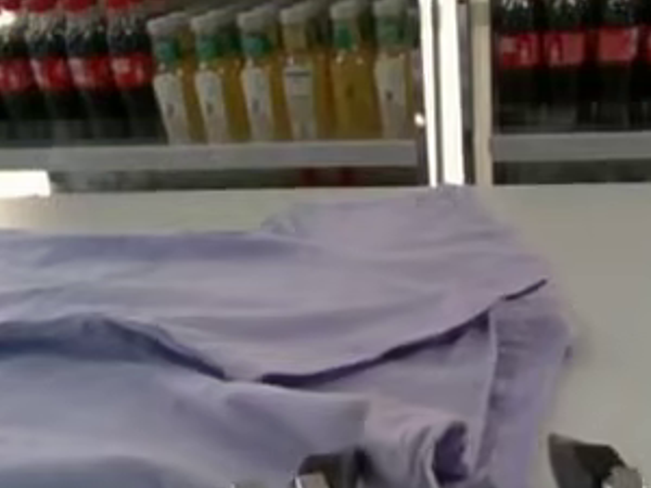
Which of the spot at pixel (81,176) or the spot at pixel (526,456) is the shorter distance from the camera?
The spot at pixel (526,456)
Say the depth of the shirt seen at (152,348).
Approx. 380mm
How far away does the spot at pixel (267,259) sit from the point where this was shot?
Approx. 490mm
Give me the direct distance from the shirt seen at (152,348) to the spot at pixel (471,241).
Approx. 218mm
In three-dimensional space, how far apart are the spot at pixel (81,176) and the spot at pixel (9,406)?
Approx. 1268mm
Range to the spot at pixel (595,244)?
Approx. 456mm
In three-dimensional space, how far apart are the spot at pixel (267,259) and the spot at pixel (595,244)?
Approx. 217mm
